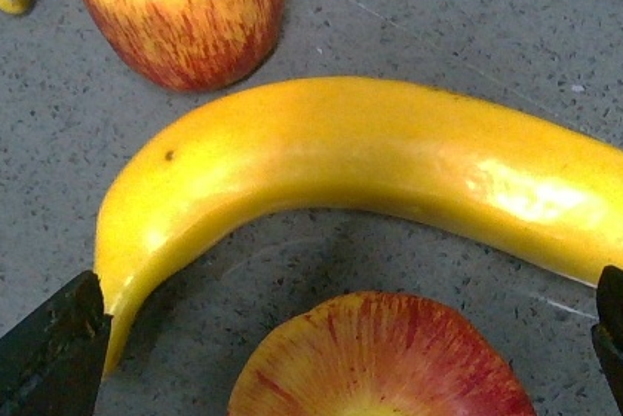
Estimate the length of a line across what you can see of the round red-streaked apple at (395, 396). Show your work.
Physical size ~ 5.9 cm
Endpoints: (232, 396), (525, 396)
Size in the image = 525 - 232 = 293 px
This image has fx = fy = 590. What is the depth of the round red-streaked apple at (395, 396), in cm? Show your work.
Distance from the camera = focal length * physical size / size in the image = 590 * 5.9 / 293 = 11.9 cm
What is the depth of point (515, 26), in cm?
21.3
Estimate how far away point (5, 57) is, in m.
0.244
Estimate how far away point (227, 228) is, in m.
0.176
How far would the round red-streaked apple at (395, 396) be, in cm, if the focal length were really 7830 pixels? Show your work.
Distance from the camera = focal length * physical size / size in the image = 7830 * 5.9 / 293 = 157.7 cm
